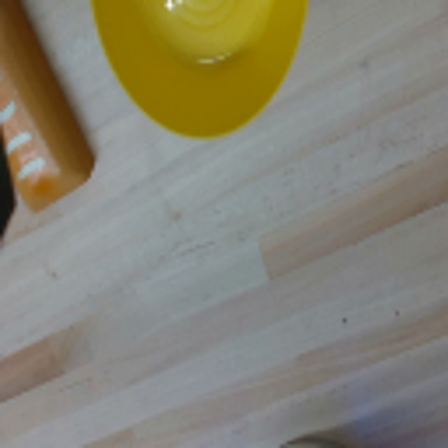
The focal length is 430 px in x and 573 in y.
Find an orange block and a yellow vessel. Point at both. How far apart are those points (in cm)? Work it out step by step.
Orange block: pixel (36, 120), depth ≈ 28.7 cm
Yellow vessel: pixel (197, 57), depth ≈ 28.5 cm
Gap in the image plane ≈ 11.0 cm
Depth gap = 28.7 - 28.5 = 0.2 cm
Distance = √(gap in the image plane² + depth gap²) = √(11.0² + 0.2²) = 11.0 cm
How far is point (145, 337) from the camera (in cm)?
38.1
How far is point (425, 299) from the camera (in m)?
0.362
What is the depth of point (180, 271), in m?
0.352
